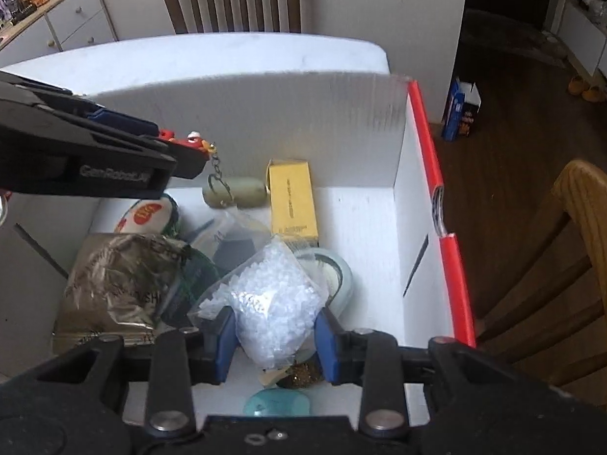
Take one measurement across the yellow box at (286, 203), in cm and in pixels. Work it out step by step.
Physical size ≈ 3.1 cm
Edge pixels: (270, 205), (314, 202)
Apparent size = sqrt((314 - 270)^2 + (205 - 202)^2) = 44 px
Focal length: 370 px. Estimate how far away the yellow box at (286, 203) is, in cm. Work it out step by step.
Depth = focal length * physical size / apparent size = 370 * 3.1 / 44 = 26.1 cm
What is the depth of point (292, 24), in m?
1.016
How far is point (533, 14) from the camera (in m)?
1.883
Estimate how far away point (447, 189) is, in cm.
123.1
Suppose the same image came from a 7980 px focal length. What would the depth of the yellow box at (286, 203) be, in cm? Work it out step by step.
Depth = focal length * physical size / apparent size = 7980 * 3.1 / 44 = 562.2 cm
